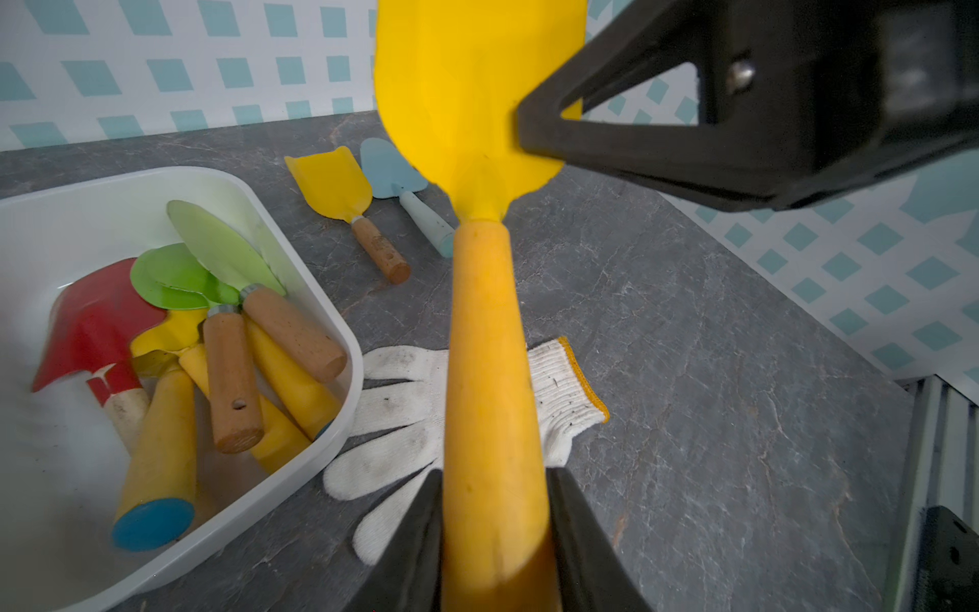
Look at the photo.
In a horizontally flipped print of this photo, which half, left or right, should you tell a friend to check for the red shovel?
[A] left [B] right
Answer: [B] right
Would turning the camera left reduce the error in centring the red shovel?
[A] yes [B] no
Answer: [A] yes
From the camera's view, if the gripper moved a little rightward, would the space between it and the wooden handle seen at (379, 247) get smaller or larger?
[A] larger [B] smaller
Answer: [A] larger
